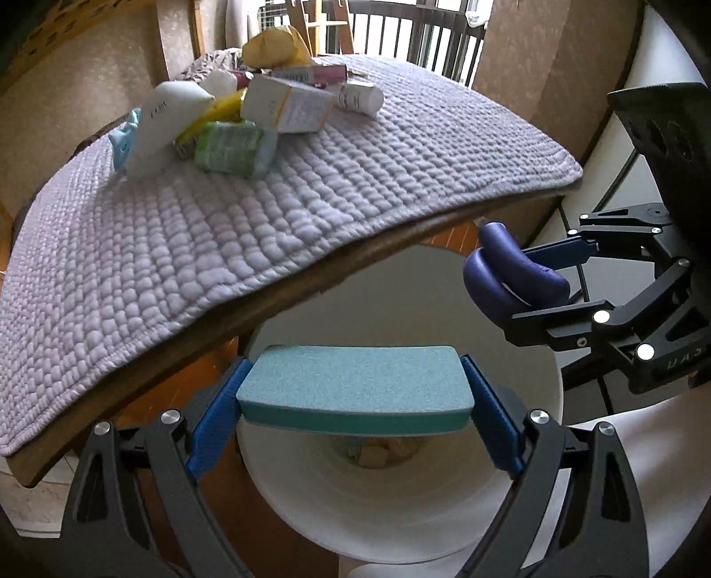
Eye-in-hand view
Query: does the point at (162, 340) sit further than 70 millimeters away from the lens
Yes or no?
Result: Yes.
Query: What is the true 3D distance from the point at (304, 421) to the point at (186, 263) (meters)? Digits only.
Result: 0.100
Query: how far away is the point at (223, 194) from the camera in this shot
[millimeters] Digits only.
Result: 153
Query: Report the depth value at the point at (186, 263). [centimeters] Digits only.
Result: 12.6
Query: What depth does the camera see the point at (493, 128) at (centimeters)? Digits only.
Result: 23.4
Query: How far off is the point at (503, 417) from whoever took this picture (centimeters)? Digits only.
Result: 6.9
